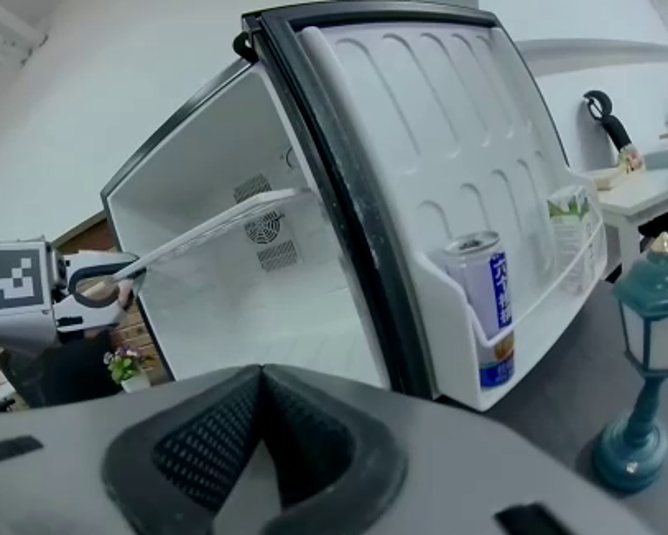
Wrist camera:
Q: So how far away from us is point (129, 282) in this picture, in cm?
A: It's 19.5 centimeters away.
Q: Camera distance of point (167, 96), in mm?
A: 697 millimeters.
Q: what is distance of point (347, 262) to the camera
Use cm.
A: 21.3 centimeters, roughly.
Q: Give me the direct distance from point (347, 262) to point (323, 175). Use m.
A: It's about 0.075 meters.
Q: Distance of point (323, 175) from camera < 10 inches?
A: Yes.
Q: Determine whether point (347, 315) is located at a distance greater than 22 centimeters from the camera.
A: Yes.
